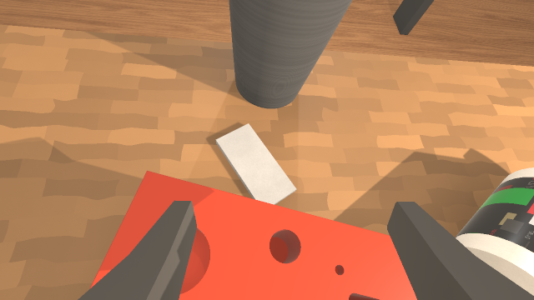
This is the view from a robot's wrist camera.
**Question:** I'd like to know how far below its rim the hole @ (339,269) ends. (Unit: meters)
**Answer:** 0.008 m.

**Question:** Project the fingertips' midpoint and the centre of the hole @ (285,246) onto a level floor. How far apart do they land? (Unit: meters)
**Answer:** 0.010 m.

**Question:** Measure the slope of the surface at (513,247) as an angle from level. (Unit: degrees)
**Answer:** 40°.

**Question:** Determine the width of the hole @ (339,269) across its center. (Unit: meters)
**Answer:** 0.005 m.

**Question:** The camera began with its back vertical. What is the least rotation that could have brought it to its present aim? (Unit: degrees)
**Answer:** 63°.

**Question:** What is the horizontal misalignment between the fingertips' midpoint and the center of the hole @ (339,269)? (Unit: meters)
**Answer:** 0.039 m.

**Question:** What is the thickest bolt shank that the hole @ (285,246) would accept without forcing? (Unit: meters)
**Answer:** 0.017 m.

